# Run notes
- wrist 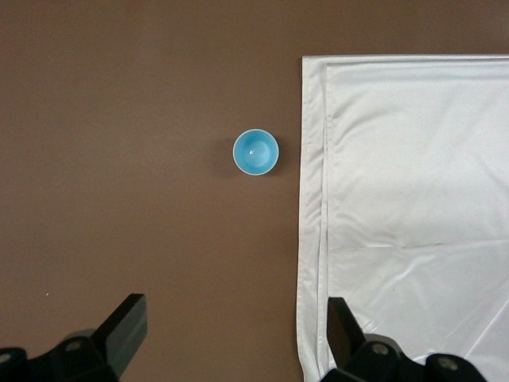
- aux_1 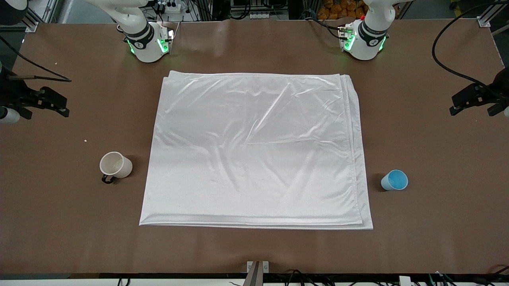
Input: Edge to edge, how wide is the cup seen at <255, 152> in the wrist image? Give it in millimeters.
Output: The cup seen at <255, 152> in the wrist image is roughly 87 millimeters across.
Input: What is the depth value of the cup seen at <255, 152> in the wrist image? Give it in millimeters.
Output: The depth of the cup seen at <255, 152> in the wrist image is 595 millimeters.
